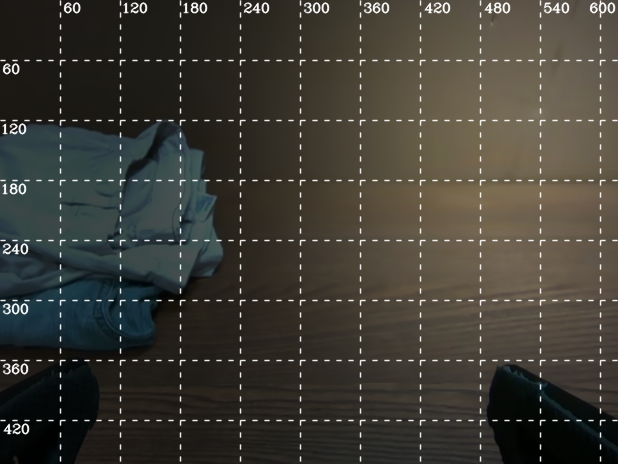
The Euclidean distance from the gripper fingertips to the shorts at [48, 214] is 14.1 inches.
